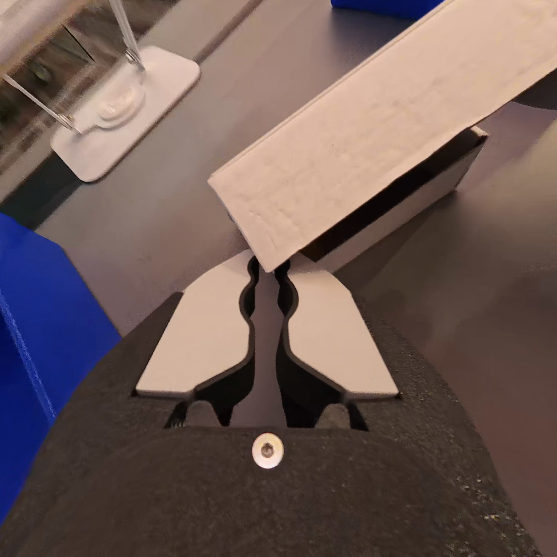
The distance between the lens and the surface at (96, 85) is 41.0 centimetres.
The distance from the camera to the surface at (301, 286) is 10.0 centimetres.
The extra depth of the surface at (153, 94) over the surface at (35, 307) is 17.6 centimetres.
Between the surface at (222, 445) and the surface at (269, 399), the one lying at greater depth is the surface at (269, 399).
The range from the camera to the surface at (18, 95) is 219.2 centimetres.
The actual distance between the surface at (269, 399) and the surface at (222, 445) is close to 15.8 centimetres.
